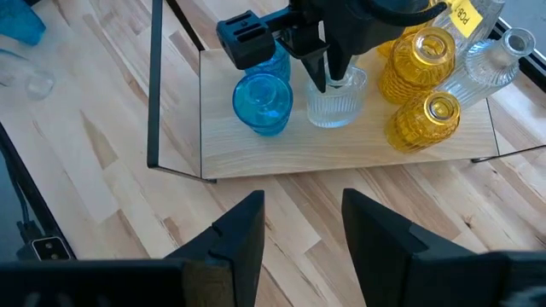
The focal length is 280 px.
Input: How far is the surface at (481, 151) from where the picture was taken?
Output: Maybe 36.8 centimetres.
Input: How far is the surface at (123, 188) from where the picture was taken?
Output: Maybe 43.6 centimetres.
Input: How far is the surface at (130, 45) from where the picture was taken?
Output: Maybe 48.3 centimetres.
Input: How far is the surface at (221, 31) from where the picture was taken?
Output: Maybe 21.8 centimetres.
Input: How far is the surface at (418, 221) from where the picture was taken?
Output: Maybe 40.0 centimetres.
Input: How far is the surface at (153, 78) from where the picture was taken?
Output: Maybe 27.0 centimetres.
